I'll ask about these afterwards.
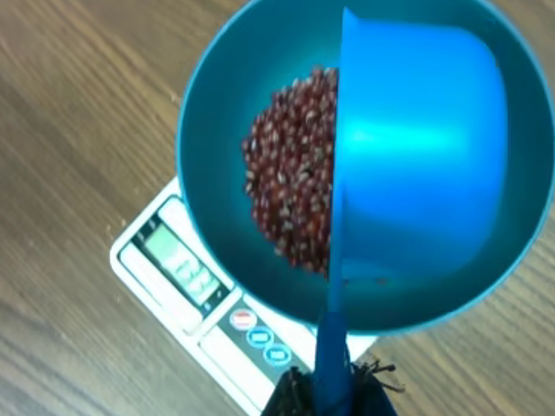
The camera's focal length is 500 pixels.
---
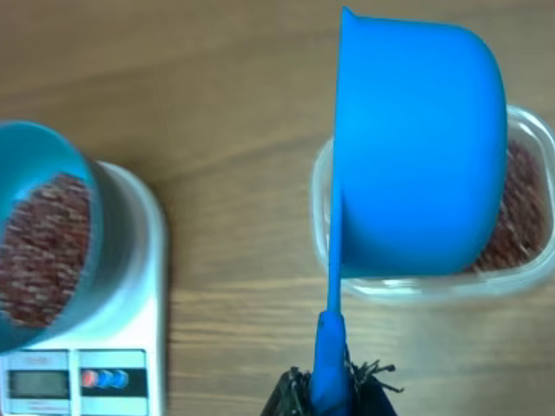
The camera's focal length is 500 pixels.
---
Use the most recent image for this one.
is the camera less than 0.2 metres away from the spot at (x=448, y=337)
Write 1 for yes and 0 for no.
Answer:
0
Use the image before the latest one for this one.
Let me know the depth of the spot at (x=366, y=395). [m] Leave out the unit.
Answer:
0.077
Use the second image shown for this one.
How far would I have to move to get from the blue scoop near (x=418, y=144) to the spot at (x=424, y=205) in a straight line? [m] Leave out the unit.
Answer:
0.016
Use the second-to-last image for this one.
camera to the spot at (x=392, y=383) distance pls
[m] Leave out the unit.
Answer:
0.294
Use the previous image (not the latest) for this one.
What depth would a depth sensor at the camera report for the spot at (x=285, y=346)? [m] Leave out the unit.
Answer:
0.288
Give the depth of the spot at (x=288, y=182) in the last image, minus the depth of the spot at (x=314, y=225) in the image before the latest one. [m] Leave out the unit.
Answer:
0.159
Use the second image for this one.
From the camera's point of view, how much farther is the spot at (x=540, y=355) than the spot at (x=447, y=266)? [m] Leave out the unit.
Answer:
0.183
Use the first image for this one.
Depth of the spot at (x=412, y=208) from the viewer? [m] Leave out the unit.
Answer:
0.128
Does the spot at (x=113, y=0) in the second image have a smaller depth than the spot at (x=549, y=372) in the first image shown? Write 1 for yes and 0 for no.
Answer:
0
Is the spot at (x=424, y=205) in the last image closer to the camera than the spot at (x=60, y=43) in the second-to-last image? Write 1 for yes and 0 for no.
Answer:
1
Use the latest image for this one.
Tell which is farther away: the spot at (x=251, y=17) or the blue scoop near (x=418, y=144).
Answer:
spot at (x=251, y=17)
